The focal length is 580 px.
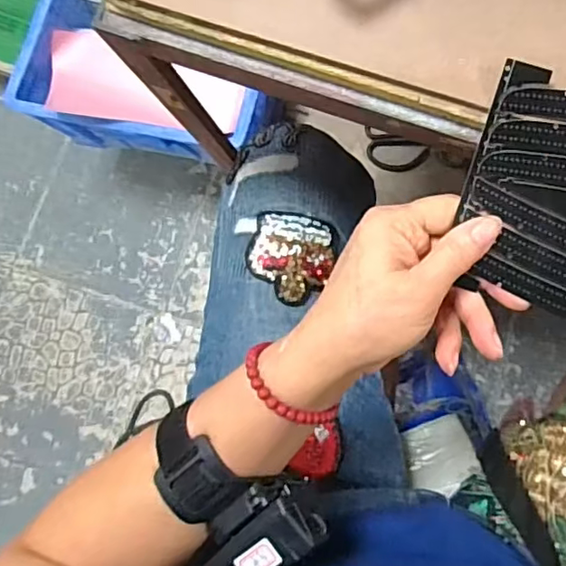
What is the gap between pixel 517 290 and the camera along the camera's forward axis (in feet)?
0.97

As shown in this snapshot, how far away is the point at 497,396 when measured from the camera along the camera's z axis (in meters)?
0.97

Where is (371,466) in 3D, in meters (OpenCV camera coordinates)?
(0.076, 0.145, 0.490)

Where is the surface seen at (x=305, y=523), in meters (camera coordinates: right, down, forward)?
(0.016, 0.120, 0.322)

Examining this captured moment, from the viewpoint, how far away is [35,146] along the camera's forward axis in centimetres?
120.9

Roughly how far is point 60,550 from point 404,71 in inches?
11.87

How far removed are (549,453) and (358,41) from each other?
1.251ft

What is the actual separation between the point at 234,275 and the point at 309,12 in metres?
0.26

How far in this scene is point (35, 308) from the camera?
3.784ft

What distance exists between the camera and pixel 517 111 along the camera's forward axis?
0.875 feet

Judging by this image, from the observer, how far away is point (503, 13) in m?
0.28

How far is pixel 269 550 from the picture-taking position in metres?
0.33

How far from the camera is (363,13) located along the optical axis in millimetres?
286

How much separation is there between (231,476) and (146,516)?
0.05 metres

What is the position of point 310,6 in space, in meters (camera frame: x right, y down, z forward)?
(0.016, -0.146, 0.290)

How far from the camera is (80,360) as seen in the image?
3.734 ft
